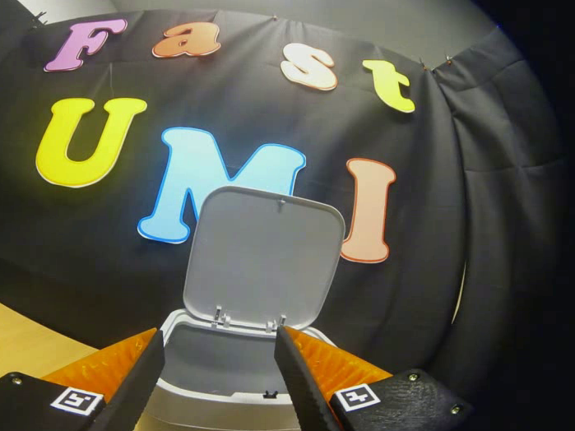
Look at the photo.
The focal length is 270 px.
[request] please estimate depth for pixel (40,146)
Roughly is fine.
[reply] I'd say 42 cm.
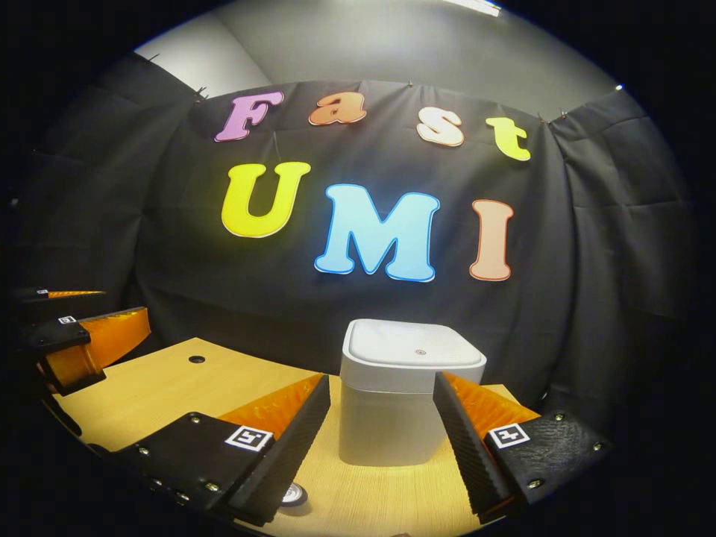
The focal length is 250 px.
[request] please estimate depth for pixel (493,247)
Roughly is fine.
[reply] I'd say 66 cm.
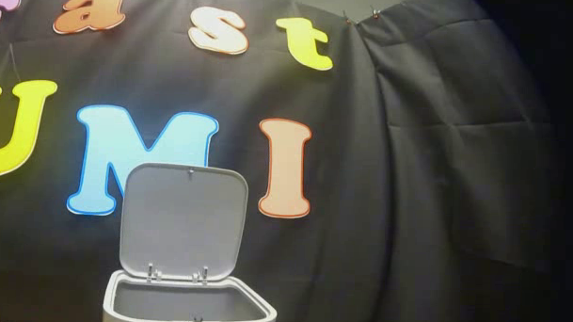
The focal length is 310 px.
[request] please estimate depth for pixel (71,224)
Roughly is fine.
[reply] I'd say 52 cm.
